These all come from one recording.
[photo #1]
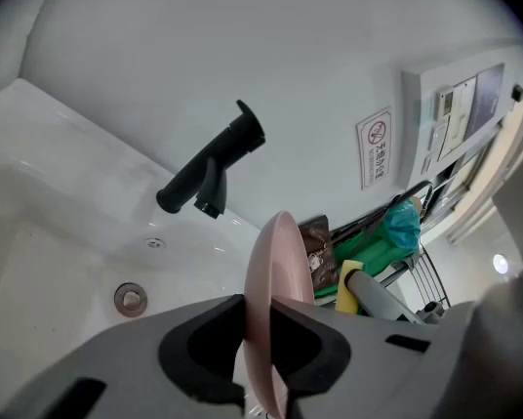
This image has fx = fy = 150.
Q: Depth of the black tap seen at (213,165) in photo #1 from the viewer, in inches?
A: Around 6.2 in.
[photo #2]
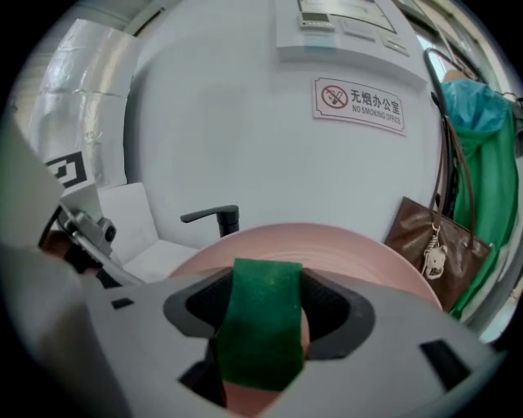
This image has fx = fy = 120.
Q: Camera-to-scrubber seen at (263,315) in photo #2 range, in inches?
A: Around 3.1 in.
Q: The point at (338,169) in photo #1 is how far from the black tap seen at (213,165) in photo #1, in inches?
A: It's about 13.8 in.
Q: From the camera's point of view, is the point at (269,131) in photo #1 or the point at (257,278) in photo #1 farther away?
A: the point at (269,131) in photo #1
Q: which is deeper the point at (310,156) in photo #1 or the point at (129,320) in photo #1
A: The point at (310,156) in photo #1, I'd say.
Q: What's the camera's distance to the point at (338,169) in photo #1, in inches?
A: Somewhere near 15.0 in.
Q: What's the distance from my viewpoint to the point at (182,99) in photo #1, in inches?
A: Looks like 7.4 in.
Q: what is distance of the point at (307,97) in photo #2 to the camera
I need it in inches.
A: Looks like 8.7 in.
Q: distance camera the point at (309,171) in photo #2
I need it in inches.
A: Looks like 10.5 in.
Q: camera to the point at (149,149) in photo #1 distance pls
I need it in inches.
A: The depth is 8.8 in.
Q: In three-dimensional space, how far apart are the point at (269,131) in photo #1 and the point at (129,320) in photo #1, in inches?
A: Around 16.8 in, point to point.
